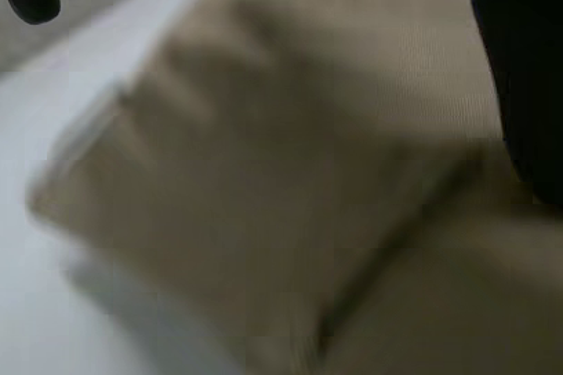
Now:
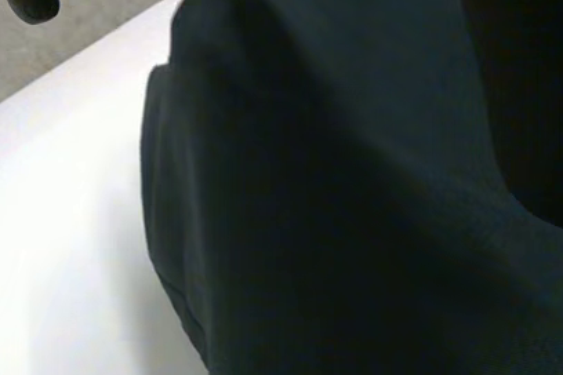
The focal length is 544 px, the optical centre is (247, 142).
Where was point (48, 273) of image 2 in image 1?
out of view
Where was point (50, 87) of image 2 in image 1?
out of view
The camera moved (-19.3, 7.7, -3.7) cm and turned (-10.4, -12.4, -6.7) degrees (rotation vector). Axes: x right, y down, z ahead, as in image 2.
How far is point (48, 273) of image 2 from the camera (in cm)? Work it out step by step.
In image 1: out of view, so can't triangulate
Depth by eye ≈ 33.1 cm
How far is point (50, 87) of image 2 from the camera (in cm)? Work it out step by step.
In image 1: out of view, so can't triangulate
Depth by eye ≈ 57.4 cm
